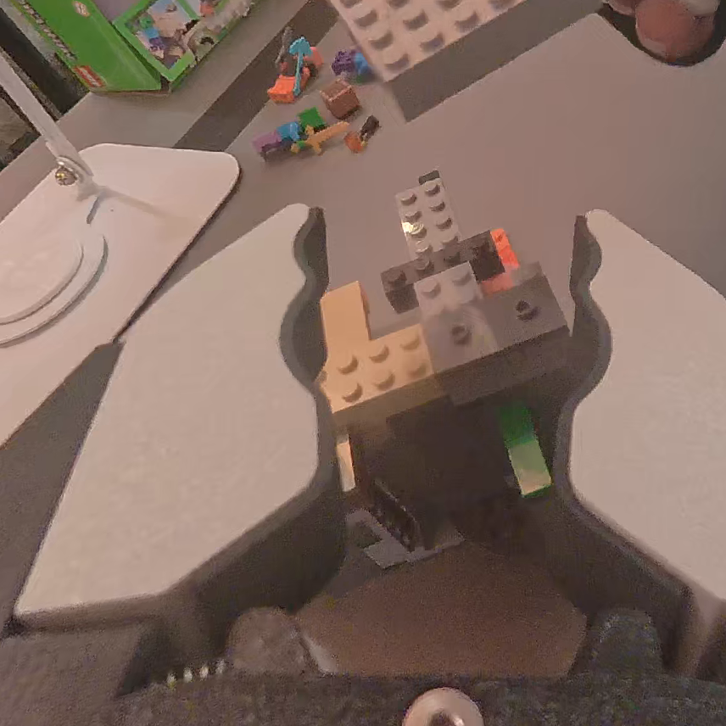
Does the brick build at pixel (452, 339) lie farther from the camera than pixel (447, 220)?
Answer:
nope
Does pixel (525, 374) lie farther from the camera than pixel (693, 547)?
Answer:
yep
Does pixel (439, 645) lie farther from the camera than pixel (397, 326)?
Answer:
nope
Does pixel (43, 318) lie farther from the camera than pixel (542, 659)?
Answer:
yep
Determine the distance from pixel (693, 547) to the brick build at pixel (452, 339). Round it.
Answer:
0.10 m
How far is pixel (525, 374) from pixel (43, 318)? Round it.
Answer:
0.30 m
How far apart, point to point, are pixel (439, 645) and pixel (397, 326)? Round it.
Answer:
0.11 m
